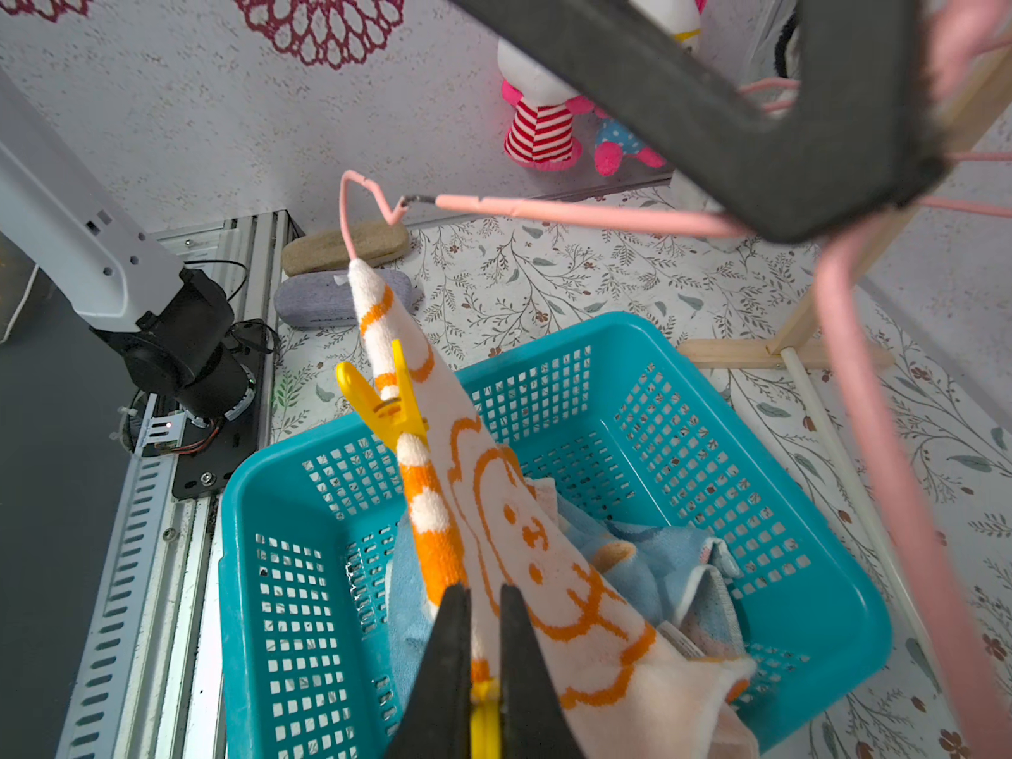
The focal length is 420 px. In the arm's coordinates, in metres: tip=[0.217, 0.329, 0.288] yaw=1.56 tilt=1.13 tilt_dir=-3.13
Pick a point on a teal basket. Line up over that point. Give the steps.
Teal basket: pixel (608, 412)
Spot straight below the gripper: (495, 695)
Gap right in the picture ≈ 0.112 m
Gap up in the picture ≈ 0.212 m
Picture right, in the arm's axes = (cos(yaw), sin(yaw)) = (cos(1.56), sin(1.56)) = (0.011, 1.000)
Picture up, in the arm's axes = (-sin(yaw), cos(yaw)) = (-1.000, 0.011)
Move = gap right × picture right + gap up × picture up = 0.112 × (0.011, 1.000) + 0.212 × (-1.000, 0.011) = (-0.211, 0.114) m
New position = tip + move = (0.217, 0.329) + (-0.211, 0.114) = (0.006, 0.443) m
Distance to move = √((-0.211)² + 0.114²) = 0.240 m
Lined up to begin with (within 0.02 m)? 0.240 ≥ 0.02, so no
